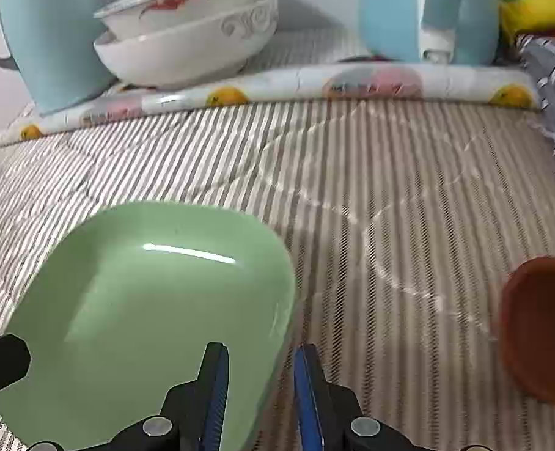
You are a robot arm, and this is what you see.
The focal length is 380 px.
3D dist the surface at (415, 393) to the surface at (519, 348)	53mm
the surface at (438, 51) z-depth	281mm
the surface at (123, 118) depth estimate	336mm
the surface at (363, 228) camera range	215mm
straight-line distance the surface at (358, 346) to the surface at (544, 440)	107mm
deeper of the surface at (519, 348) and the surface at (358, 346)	the surface at (358, 346)
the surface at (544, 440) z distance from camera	119mm
